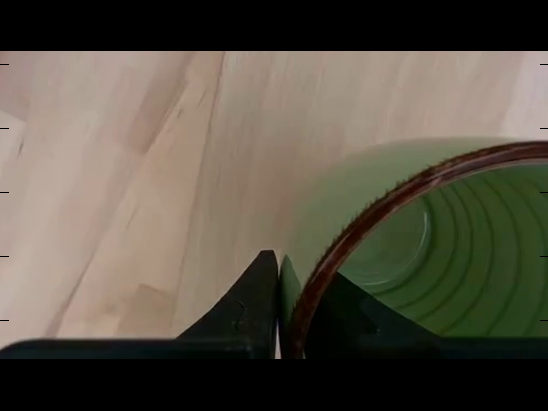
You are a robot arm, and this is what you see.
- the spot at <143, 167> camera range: 298 mm
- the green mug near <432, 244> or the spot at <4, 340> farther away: the spot at <4, 340>
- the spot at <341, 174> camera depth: 178 mm
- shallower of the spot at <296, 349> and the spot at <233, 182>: the spot at <296, 349>
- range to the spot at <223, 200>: 172 mm
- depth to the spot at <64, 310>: 310 mm
